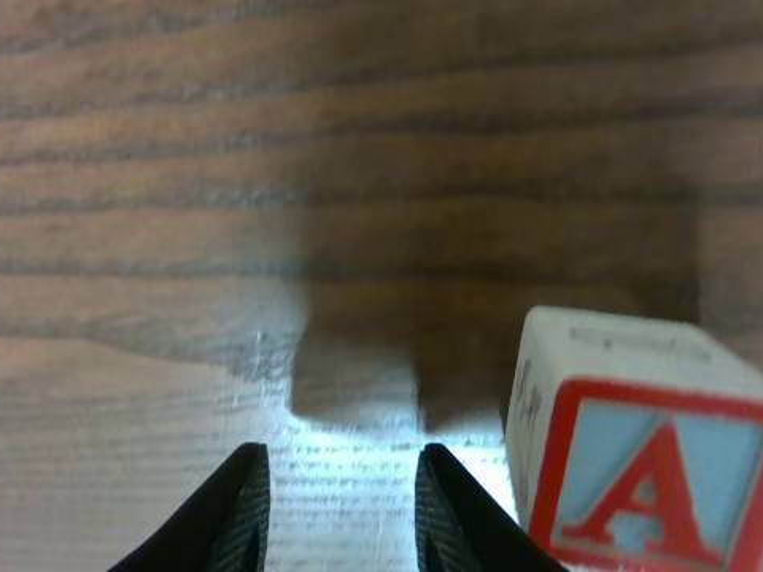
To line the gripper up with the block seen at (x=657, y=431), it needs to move 0.043 meters to the right.
